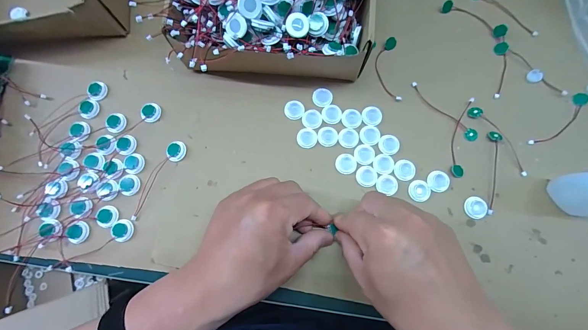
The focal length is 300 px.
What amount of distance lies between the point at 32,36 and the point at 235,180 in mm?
288

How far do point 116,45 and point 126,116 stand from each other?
0.10 metres

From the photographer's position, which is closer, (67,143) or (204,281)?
(204,281)

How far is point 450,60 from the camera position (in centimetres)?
36.3

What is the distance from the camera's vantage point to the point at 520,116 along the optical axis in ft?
1.13

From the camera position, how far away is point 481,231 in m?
0.32

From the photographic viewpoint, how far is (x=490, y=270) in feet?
1.01

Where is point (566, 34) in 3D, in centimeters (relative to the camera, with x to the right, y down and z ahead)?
(32.0, -15.4, 35.6)

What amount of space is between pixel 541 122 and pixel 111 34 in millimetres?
510

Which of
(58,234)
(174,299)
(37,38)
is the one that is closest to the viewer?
(174,299)

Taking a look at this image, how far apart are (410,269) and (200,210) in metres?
0.21

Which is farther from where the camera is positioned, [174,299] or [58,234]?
[58,234]

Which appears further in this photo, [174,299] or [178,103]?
[178,103]

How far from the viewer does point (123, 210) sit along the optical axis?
0.32m

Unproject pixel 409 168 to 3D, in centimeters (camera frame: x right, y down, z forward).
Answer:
(12.6, 0.3, 32.9)

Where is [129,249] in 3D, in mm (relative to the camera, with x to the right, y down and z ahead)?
(-172, 88, 314)

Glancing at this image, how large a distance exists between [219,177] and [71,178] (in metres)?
0.16

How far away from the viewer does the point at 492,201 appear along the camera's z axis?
0.32m

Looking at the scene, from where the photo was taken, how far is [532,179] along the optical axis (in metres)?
0.33

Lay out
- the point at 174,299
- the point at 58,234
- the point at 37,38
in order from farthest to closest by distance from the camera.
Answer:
the point at 37,38
the point at 58,234
the point at 174,299

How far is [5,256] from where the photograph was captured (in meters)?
0.30

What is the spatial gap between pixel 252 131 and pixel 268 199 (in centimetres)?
11.1

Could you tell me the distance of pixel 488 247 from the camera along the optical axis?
1.031ft
